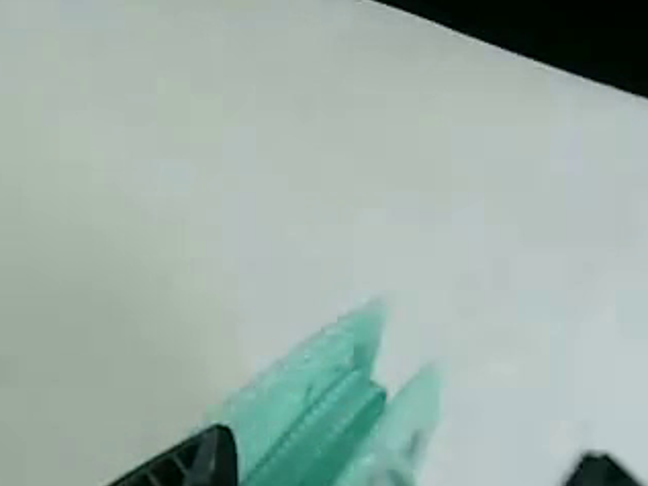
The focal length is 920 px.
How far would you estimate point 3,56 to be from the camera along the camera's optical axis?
1.299 ft

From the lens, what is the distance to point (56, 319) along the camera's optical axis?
1.123 feet

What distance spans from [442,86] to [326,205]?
0.253 ft

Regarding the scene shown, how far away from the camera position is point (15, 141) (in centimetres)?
37.7

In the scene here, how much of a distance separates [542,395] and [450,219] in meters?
0.079

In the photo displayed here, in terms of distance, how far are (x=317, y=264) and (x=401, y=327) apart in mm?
41

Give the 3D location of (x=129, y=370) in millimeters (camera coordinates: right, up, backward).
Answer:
(-72, -47, -335)

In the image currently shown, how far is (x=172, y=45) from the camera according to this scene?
404 mm

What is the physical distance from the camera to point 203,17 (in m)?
0.412

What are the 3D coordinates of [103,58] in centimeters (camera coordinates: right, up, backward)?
(-9.4, 7.9, -39.8)

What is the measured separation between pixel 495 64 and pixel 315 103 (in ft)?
0.265

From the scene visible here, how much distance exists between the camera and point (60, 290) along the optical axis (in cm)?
34.8

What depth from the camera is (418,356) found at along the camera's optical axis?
0.347m

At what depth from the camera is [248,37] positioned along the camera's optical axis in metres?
0.408

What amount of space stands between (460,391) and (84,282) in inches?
5.85

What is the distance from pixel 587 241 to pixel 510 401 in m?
0.076

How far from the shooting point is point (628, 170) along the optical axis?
0.390m

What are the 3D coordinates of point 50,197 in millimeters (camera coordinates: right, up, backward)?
(-109, 18, -366)
